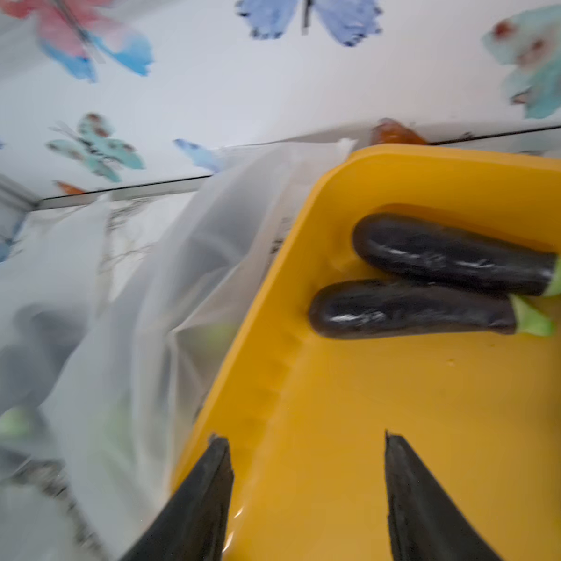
What is the forward (approach-axis) distance from the jaw tips to the dark eggplant at (369, 308)? A rough figure will do. 13 centimeters
Can you see if the dark eggplant at (369, 308) is left of the fingertips? no
